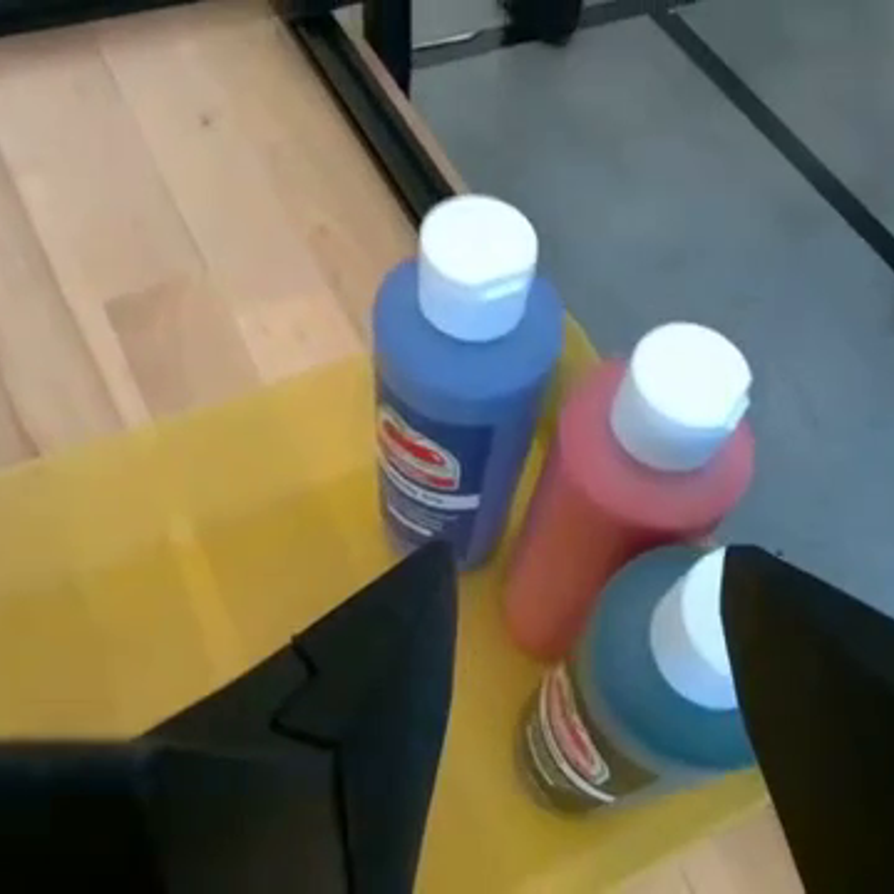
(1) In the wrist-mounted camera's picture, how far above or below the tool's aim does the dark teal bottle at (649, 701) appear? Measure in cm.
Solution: Down by 5.1 cm
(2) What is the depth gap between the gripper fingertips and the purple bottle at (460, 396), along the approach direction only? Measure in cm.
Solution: 9.5 cm
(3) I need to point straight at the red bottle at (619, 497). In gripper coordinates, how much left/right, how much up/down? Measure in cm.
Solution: Right by 1.2 cm; down by 2.3 cm
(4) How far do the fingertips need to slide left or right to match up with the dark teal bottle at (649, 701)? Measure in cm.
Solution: Right by 1.5 cm
